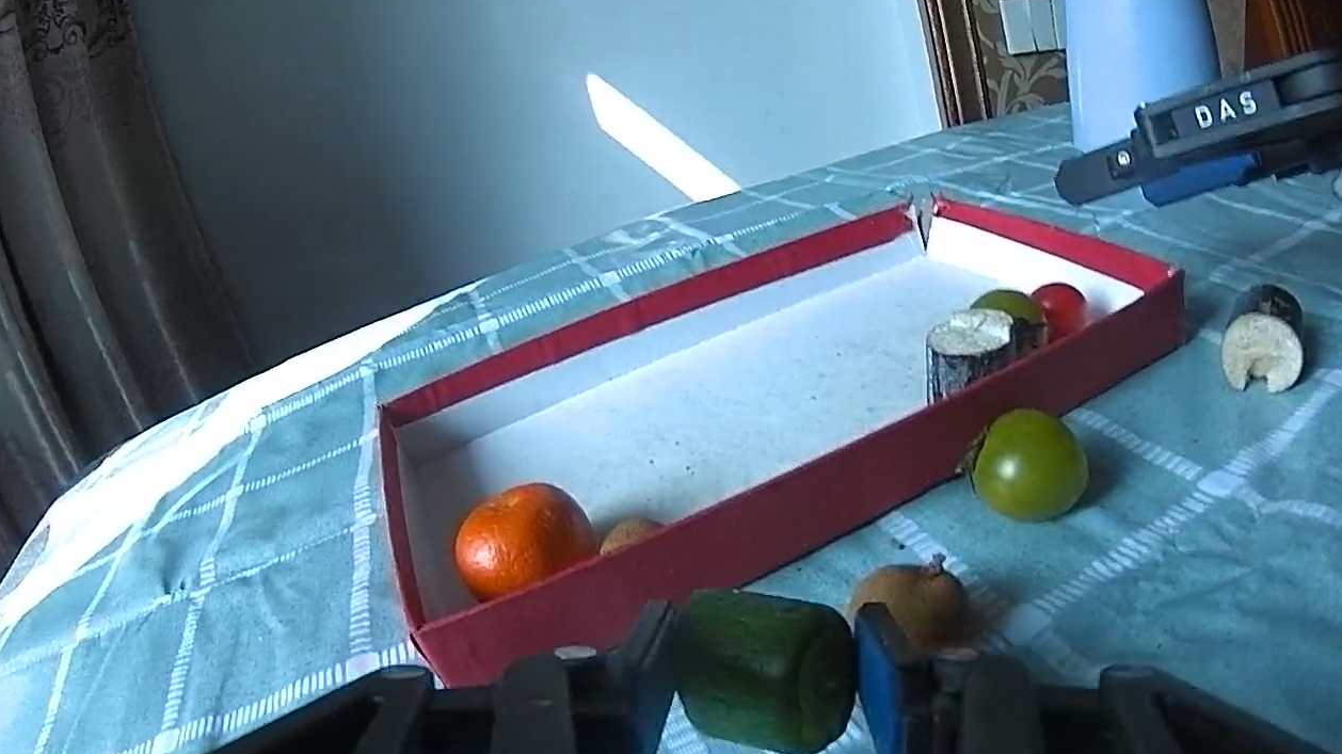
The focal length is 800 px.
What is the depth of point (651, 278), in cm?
52.9
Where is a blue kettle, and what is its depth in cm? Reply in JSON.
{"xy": [1139, 27], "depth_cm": 54.8}
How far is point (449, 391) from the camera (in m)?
0.350
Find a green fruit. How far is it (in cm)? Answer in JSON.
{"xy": [1026, 465], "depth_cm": 22.3}
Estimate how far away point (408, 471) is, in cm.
32.4
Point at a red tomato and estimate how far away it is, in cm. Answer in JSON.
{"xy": [1073, 301], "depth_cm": 32.1}
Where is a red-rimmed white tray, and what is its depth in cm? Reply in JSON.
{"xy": [748, 402], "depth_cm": 33.7}
